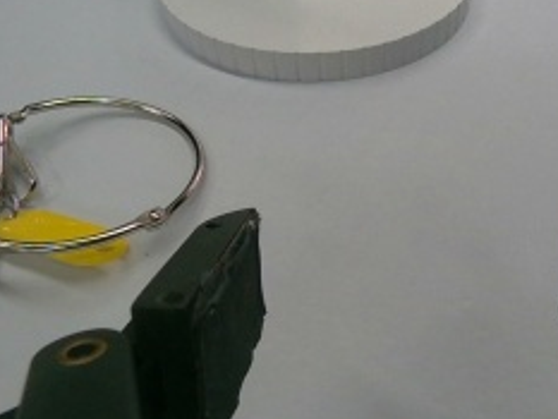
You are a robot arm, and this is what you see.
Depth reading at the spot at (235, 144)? 222 mm.
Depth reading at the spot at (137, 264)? 190 mm.
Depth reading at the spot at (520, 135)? 207 mm.
